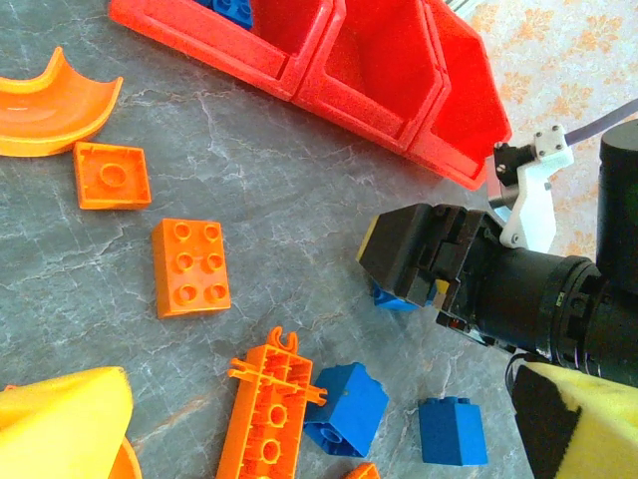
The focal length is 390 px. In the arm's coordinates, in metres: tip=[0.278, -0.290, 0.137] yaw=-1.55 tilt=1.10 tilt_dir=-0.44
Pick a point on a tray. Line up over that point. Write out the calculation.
Tray: pixel (379, 70)
Spot straight below the gripper: (145, 411)
Error right in the image: about 0.152 m
Error up in the image: about 0.310 m
Image right, in the arm's axes = (cos(yaw), sin(yaw)) = (cos(-1.55), sin(-1.55)) = (0.021, -1.000)
Image up, in the arm's axes = (-sin(yaw), cos(yaw)) = (1.000, 0.021)
Move = error right * image right + error up * image up = 0.152 * (0.021, -1.000) + 0.310 * (1.000, 0.021) = (0.313, -0.145) m
Target = tip + move = (0.278, -0.290) + (0.313, -0.145) = (0.591, -0.435) m
Length of the move = sqrt(0.313^2 + (-0.145)^2) = 0.345 m
Lined up already (within 0.02 m)? 0.345 >= 0.02, so no
